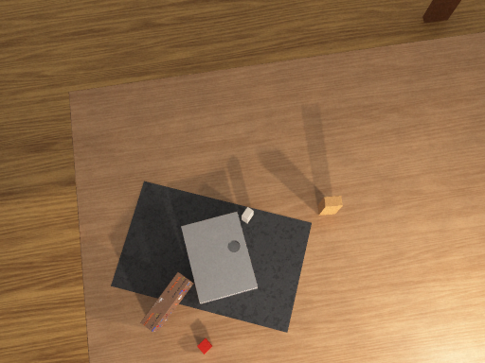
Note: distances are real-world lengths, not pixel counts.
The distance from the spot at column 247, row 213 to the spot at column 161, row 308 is 28.0 centimetres.
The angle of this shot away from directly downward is 15 deg.
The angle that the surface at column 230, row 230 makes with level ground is 0 deg.
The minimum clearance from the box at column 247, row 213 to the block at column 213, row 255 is 0.7 centimetres.
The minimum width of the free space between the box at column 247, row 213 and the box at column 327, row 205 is 15.6 centimetres.
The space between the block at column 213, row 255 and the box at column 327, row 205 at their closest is 18.8 centimetres.
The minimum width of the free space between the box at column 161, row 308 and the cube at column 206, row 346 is 8.9 centimetres.
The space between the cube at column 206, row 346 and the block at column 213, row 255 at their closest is 7.5 centimetres.
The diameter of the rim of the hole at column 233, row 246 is 2.8 centimetres.
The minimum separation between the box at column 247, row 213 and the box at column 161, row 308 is 18.5 centimetres.
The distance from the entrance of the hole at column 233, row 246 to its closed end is 2.5 centimetres.
